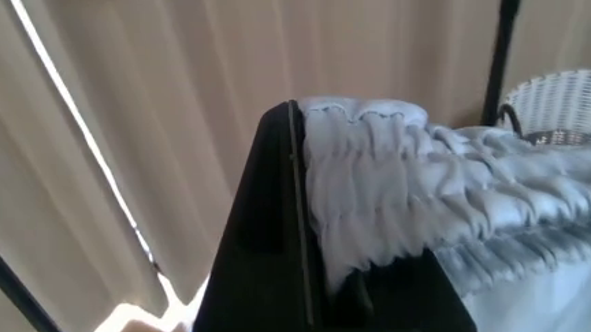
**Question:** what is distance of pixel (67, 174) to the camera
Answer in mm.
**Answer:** 862 millimeters

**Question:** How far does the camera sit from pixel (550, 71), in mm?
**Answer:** 1282 millimeters

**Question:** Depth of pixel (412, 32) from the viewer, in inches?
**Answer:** 39.4 inches

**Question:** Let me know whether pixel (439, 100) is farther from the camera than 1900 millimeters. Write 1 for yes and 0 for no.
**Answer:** 0

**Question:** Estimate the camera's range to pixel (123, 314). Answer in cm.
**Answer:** 120.6 centimeters

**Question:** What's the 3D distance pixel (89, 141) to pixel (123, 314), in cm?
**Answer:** 59.2 centimeters

